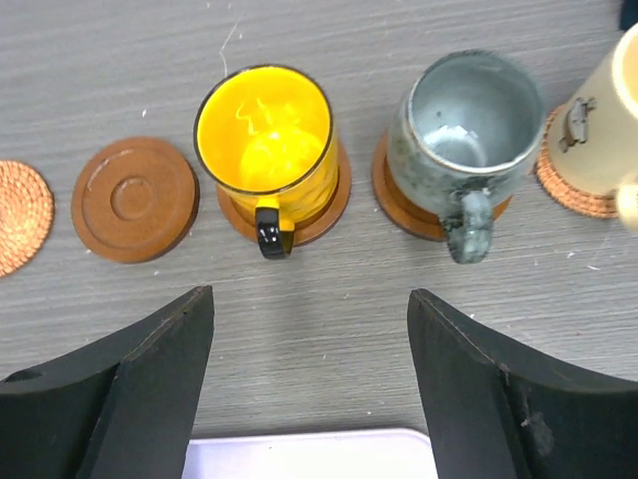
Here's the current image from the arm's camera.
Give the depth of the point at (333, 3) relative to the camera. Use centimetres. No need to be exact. 39 cm.
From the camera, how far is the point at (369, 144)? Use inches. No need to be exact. 14 in.
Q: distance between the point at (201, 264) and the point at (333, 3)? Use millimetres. 259 mm.
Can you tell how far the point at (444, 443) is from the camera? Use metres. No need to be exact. 0.11 m.
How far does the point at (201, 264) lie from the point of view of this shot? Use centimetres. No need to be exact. 35 cm.
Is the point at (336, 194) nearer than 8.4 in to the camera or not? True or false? False.
